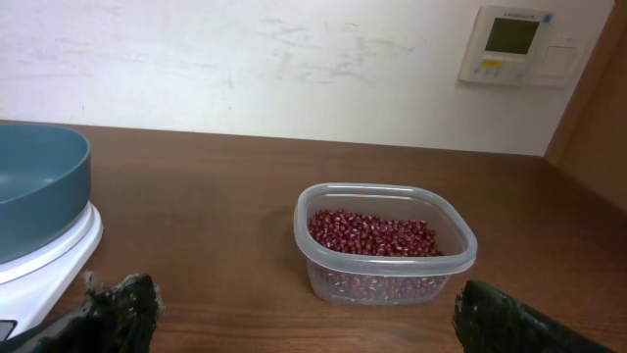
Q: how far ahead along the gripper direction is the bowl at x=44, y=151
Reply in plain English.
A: The forward offset of the bowl at x=44, y=151 from the gripper's fingertips along the gripper's pointing direction is 24.0 centimetres.
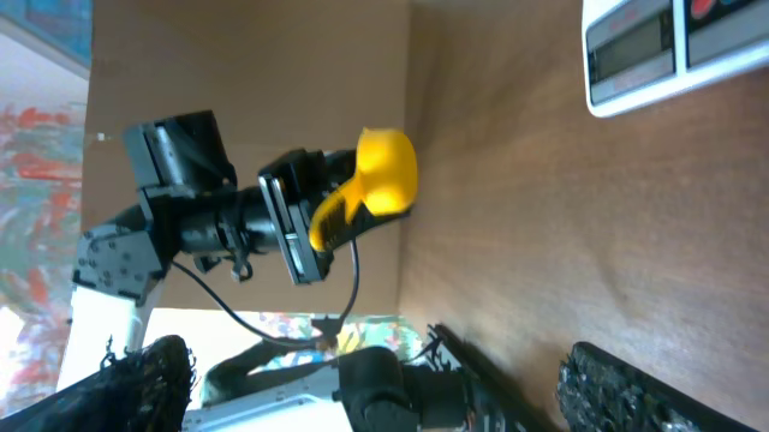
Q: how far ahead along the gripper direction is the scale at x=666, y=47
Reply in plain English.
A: The forward offset of the scale at x=666, y=47 from the gripper's fingertips along the gripper's pointing direction is 16.3 centimetres.
